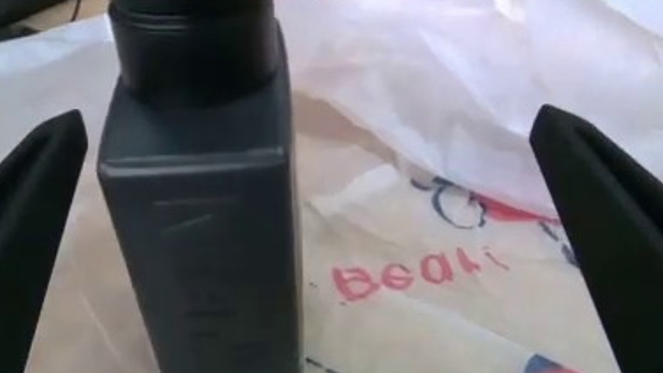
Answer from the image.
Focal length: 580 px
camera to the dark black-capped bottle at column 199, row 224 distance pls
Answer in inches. Around 4.4 in.
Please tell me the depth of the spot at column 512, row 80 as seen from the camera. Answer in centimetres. Around 20.6 cm.
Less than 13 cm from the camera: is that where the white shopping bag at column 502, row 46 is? No.
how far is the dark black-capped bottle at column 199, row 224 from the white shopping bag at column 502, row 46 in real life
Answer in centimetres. Around 14.1 cm.
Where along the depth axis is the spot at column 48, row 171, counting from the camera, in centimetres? Around 9.9 cm.
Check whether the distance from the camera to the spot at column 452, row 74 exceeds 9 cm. Yes.
